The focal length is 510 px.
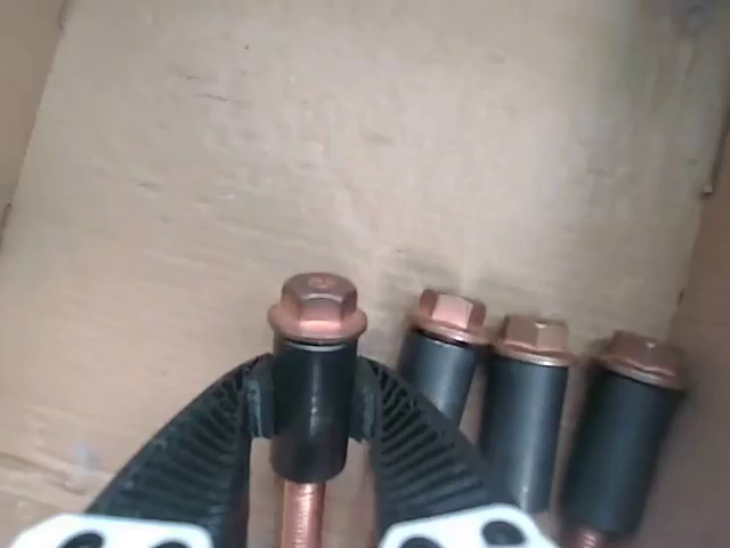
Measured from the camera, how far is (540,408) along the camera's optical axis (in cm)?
12.5

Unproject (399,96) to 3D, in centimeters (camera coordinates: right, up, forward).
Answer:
(0.7, 5.0, 14.4)

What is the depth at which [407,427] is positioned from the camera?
3.90 inches

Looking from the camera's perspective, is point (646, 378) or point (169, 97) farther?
point (169, 97)

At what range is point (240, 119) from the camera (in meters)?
0.145

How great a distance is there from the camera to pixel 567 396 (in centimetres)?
13.9

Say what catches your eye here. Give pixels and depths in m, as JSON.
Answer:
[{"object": "black sleeve", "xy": [310, 400], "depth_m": 0.111}, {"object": "copper-coloured bolt", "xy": [317, 306], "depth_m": 0.108}, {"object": "cardboard box", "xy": [343, 150], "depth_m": 0.145}]

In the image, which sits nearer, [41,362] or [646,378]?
[646,378]

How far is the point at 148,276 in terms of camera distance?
14.7 cm

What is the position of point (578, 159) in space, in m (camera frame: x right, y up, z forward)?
(0.056, 0.031, 0.141)

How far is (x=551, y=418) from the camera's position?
12.6cm

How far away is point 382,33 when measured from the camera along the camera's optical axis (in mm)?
144

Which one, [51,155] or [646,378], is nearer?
[646,378]

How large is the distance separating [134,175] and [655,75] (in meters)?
0.146

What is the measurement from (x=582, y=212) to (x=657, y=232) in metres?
0.021

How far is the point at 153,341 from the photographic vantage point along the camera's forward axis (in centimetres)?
14.6

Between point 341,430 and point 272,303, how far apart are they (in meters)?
0.044

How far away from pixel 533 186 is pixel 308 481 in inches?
3.75
